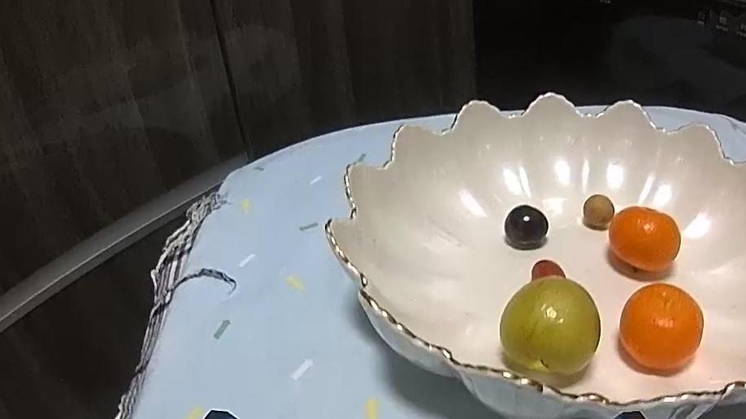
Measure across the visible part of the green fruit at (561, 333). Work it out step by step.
Physical span: about 4.7 cm
Edge pixels: (504, 309), (597, 348)
Apparent span = sqrt((597 - 504)^2 + (348 - 309)^2) = 101 px
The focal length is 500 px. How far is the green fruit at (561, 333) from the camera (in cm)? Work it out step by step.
Depth = focal length * physical span / apparent span = 500 * 4.7 / 101 = 23.3 cm
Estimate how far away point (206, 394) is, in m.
0.249
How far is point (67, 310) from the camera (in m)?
0.488
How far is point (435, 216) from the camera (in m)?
0.327
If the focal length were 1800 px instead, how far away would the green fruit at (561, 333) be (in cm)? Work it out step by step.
Depth = focal length * physical span / apparent span = 1800 * 4.7 / 101 = 83.8 cm
